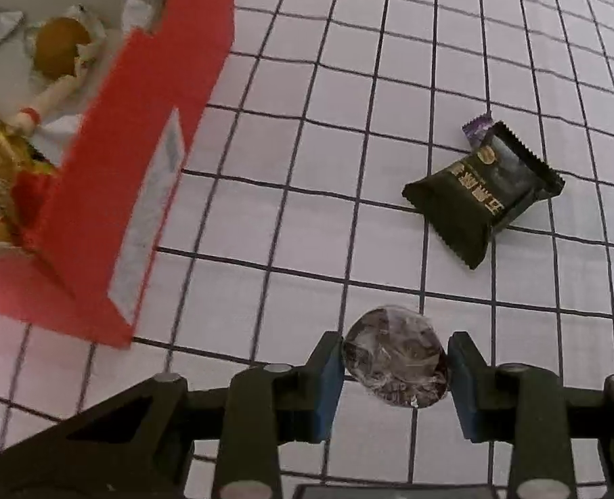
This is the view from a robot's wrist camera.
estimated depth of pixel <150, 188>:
0.216 m
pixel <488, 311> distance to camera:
0.241 m
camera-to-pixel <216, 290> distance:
0.237 m
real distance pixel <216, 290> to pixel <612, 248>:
0.225 m
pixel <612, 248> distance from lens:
0.261 m
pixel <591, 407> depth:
0.080 m
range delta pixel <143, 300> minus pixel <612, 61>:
-0.109 m
